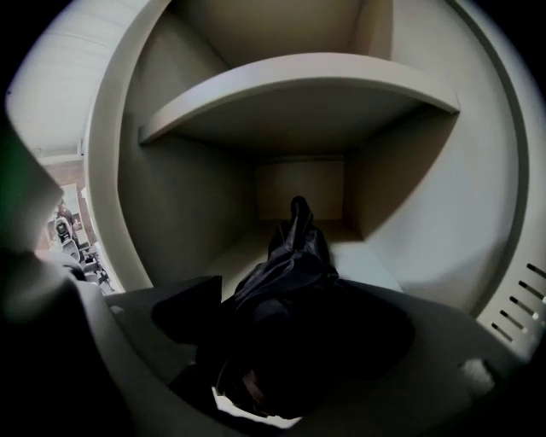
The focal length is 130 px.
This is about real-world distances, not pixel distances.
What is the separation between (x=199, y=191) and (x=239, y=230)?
0.154 m

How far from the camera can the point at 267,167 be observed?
407mm

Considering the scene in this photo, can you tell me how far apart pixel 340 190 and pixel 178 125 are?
42.0 cm

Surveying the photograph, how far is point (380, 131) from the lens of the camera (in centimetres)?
13.2

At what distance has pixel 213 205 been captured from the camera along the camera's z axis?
215 millimetres

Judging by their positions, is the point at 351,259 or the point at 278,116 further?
the point at 351,259

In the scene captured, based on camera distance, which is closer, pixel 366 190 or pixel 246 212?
pixel 366 190

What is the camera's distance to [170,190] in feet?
0.420

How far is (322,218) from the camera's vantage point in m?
0.416

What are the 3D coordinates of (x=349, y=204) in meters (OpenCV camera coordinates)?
(0.212, -0.035, 0.332)

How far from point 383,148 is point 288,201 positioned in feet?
0.991

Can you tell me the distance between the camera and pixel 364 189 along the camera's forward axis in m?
0.236

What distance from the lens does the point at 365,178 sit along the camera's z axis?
227 mm

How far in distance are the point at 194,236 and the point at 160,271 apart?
69mm

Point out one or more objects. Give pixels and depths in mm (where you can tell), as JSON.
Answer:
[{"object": "black folded umbrella", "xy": [294, 252]}, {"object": "open grey locker", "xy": [171, 214], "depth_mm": 132}]

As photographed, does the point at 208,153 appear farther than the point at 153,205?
Yes

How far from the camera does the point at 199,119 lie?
8.9 centimetres

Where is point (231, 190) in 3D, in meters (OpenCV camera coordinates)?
(-0.094, -0.058, 0.275)
